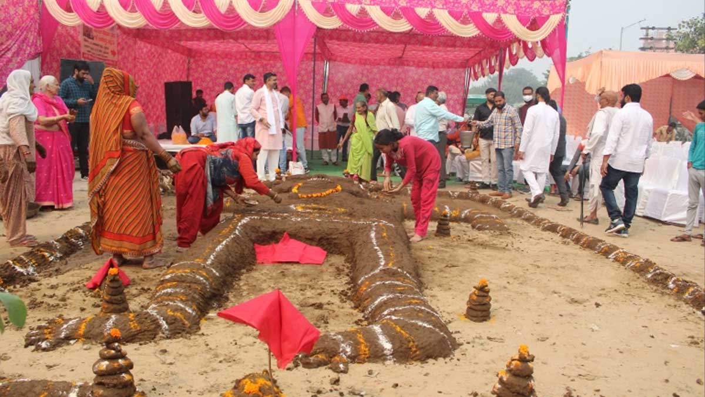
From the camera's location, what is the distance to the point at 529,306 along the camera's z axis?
15.3ft

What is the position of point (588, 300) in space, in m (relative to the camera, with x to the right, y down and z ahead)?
(1.97, 0.85, 4.93)

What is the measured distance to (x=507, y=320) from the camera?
4316mm

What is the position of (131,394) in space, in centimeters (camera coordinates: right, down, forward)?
(-105, 93, 281)

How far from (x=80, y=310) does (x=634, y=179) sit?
6208 millimetres

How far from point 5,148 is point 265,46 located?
9.60 m

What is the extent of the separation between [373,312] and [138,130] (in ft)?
7.90

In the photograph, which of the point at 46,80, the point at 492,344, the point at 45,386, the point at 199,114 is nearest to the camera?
the point at 45,386

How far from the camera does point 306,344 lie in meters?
2.42

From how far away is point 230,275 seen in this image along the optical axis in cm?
496

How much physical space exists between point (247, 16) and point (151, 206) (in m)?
6.05

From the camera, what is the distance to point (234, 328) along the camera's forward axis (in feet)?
12.7

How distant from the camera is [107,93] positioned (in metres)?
4.78

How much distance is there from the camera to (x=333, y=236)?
19.4 ft

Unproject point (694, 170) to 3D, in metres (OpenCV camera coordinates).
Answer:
(4.03, -0.33, 6.98)

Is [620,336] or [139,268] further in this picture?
[139,268]

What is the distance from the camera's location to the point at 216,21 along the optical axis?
33.7 ft

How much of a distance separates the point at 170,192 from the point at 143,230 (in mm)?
4506

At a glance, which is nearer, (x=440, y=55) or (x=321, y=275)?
(x=321, y=275)

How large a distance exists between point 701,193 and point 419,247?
4.62 m

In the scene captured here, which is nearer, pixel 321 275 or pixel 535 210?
pixel 321 275

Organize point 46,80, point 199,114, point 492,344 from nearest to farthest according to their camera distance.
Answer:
point 492,344 → point 46,80 → point 199,114

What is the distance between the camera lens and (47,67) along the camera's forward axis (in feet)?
35.4
